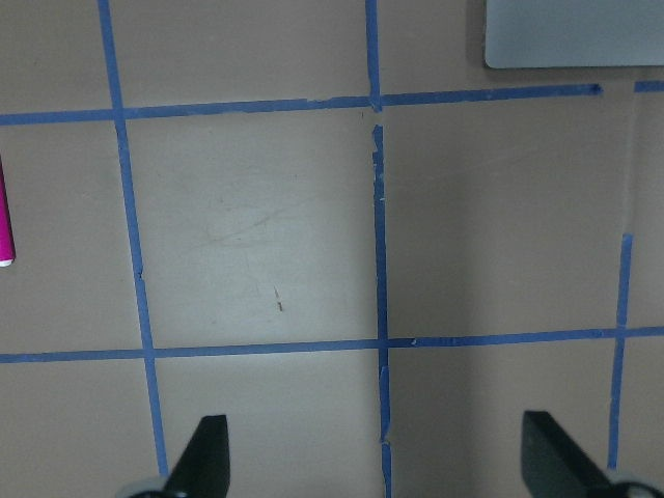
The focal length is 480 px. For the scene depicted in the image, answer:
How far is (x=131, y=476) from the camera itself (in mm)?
528

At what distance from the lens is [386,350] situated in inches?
19.52

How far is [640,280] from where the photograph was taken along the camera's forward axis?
47.9 cm

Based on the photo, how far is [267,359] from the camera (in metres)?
0.499

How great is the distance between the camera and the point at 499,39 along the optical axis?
1.404ft

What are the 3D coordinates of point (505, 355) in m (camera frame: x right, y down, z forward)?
(0.176, 0.108, 0.496)

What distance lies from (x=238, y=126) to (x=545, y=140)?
289 millimetres

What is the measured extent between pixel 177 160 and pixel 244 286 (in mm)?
138

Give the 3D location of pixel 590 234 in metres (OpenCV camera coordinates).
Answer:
(0.250, -0.016, 0.470)

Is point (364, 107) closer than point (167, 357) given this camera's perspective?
Yes

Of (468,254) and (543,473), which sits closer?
(543,473)

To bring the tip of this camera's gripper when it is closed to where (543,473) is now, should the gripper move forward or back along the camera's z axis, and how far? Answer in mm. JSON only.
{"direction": "back", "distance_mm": 30}

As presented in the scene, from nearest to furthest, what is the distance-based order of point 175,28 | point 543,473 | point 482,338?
point 543,473
point 175,28
point 482,338

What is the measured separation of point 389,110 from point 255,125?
12.6cm

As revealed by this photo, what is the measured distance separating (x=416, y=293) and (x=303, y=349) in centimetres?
12.9

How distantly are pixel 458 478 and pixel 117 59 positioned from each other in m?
0.547

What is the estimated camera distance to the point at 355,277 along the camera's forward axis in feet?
1.578

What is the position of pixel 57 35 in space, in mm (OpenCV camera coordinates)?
(-253, -197, 438)

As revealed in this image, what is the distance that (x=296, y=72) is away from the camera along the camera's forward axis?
0.443m

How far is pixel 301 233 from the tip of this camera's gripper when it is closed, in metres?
0.324

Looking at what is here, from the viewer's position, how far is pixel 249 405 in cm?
50.9

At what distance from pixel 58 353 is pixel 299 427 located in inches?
10.37

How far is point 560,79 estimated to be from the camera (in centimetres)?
44.2

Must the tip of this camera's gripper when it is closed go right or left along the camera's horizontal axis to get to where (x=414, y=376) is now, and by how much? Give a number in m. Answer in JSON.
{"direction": "right", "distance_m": 0.071}

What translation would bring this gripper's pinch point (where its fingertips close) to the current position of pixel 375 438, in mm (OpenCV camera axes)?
(31, 143, 355)

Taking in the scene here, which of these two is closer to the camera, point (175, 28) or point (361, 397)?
point (175, 28)

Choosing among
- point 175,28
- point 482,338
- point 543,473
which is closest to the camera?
point 543,473
